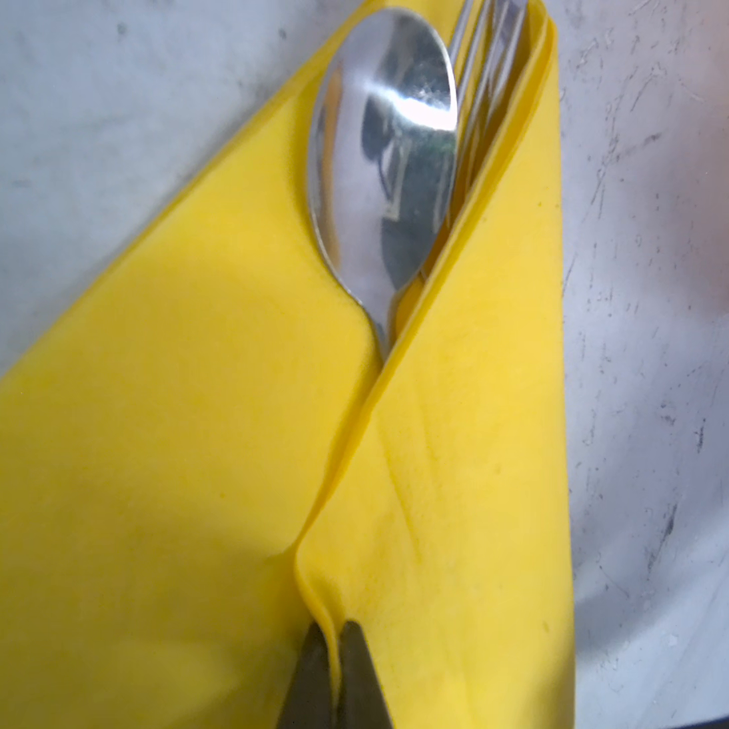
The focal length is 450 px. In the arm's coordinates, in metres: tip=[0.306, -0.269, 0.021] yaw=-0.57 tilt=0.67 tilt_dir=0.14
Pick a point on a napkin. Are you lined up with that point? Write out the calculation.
Napkin: pixel (126, 484)
Where the gripper would land if lowered straight down: (321, 642)
Error right in the image ~ -0.039 m
Error up in the image ~ 0.038 m
Image right, in the arm's axes = (cos(yaw), sin(yaw)) = (cos(-0.57), sin(-0.57)) = (0.842, -0.540)
Image up, in the arm's axes = (-sin(yaw), cos(yaw)) = (0.540, 0.842)
Move = error right * image right + error up * image up = -0.039 * (0.842, -0.540) + 0.038 * (0.540, 0.842) = (-0.012, 0.053) m
Goal = tip + move = (0.306, -0.269) + (-0.012, 0.053) = (0.294, -0.216) m
Length of the move = sqrt((-0.012)**2 + 0.053**2) = 0.054 m
Lined up (within 0.02 m)? 0.054 >= 0.02, so no
